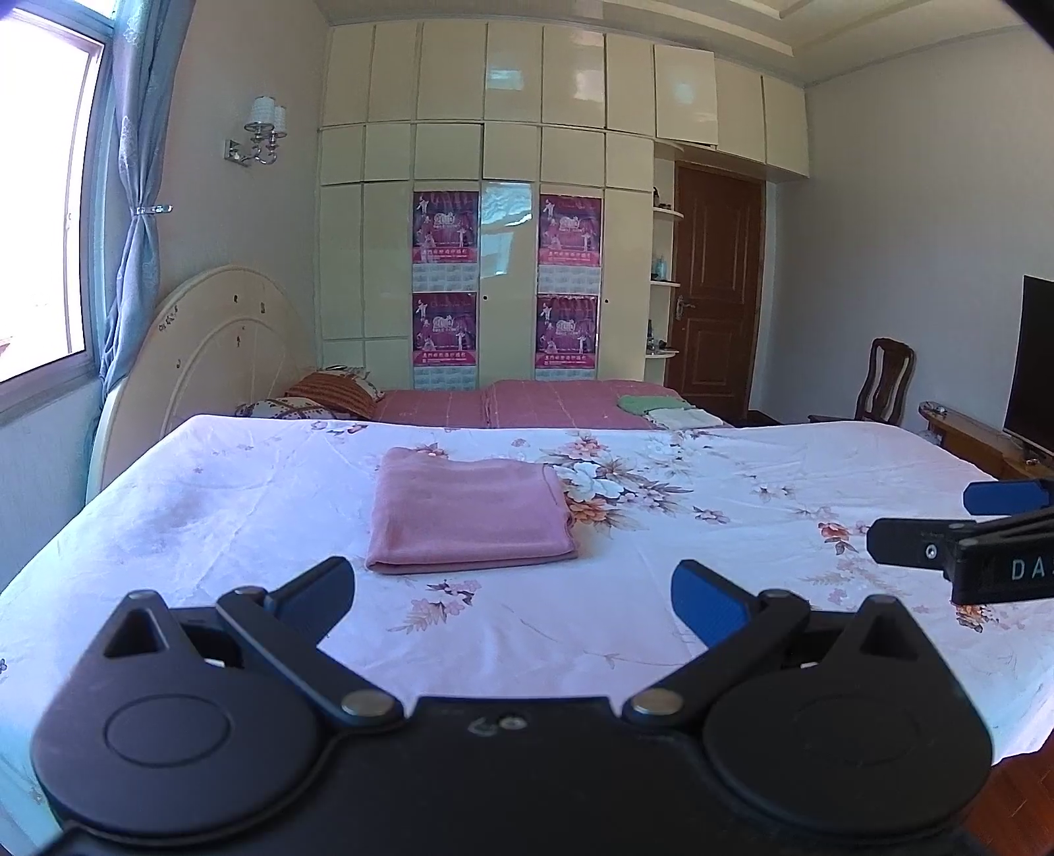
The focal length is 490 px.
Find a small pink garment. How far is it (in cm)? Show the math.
Pixel: (444, 515)
Opposite edges: (373, 508), (570, 530)
Apparent span = sqrt((570 - 373)^2 + (530 - 508)^2) = 198 px
Physical span ≈ 24.6 cm
Depth = focal length * physical span / apparent span = 490 * 24.6 / 198 = 60.9 cm
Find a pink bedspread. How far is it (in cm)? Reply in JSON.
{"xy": [510, 402], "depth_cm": 214.6}
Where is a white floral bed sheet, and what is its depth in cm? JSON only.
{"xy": [228, 504], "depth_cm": 64.0}
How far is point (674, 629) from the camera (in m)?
0.451
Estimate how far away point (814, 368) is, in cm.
307.6
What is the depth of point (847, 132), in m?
2.209
